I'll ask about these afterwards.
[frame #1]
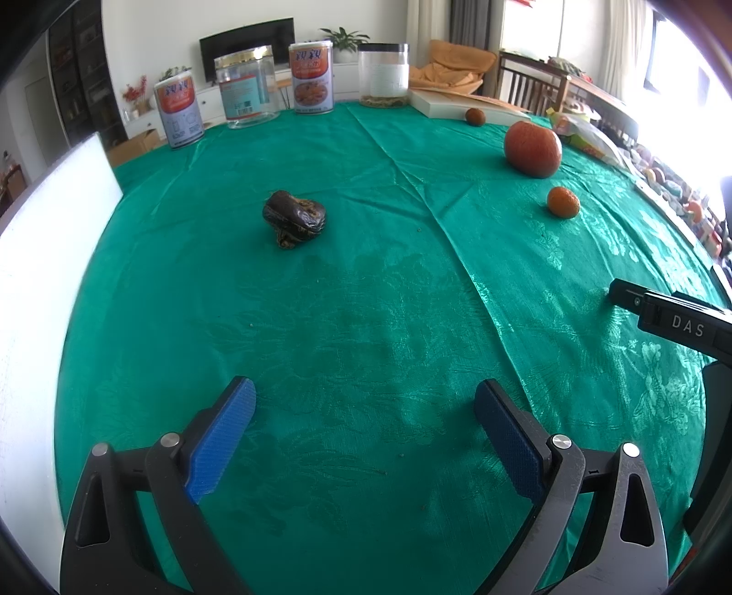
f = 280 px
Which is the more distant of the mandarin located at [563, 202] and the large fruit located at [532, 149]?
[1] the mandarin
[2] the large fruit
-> [2] the large fruit
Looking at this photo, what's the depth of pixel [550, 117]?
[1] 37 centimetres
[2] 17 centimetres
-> [1] 37 centimetres
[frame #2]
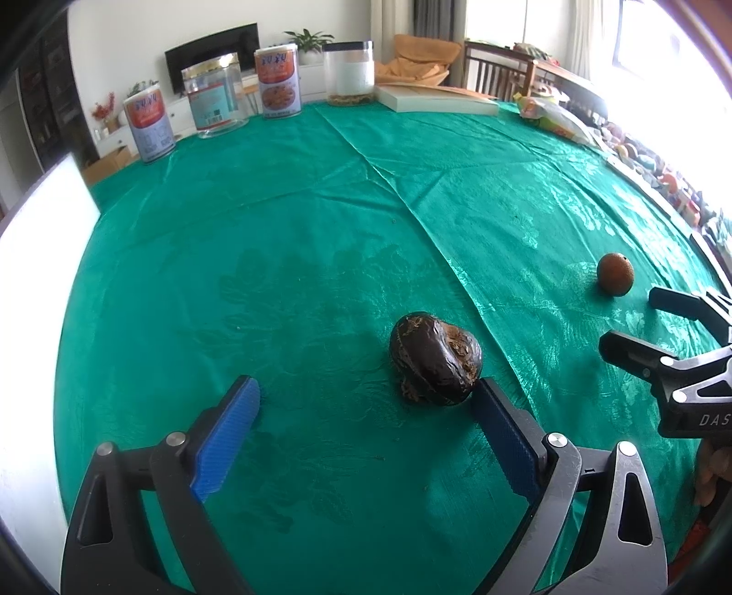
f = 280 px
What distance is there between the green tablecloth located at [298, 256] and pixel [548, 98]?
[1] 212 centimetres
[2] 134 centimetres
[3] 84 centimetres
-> [1] 212 centimetres
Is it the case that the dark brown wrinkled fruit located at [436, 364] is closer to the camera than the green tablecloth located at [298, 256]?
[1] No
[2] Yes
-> [2] Yes
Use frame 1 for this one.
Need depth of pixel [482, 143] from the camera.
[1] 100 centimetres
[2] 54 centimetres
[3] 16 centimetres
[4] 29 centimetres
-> [4] 29 centimetres
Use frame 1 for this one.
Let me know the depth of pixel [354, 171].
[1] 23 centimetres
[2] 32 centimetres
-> [1] 23 centimetres
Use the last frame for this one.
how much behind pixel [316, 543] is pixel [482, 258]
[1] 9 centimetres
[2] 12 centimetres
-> [1] 9 centimetres
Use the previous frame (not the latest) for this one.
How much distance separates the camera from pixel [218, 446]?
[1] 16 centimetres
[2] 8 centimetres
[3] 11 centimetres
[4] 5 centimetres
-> [2] 8 centimetres
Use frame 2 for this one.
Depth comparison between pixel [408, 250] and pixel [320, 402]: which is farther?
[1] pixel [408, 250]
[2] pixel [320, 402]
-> [1] pixel [408, 250]
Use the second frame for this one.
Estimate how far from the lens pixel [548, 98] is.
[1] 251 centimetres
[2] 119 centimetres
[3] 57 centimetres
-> [2] 119 centimetres
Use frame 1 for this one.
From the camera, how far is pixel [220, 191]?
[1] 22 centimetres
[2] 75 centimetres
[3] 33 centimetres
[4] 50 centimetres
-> [1] 22 centimetres
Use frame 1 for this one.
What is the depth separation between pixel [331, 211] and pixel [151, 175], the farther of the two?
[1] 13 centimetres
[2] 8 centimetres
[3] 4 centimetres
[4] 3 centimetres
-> [2] 8 centimetres
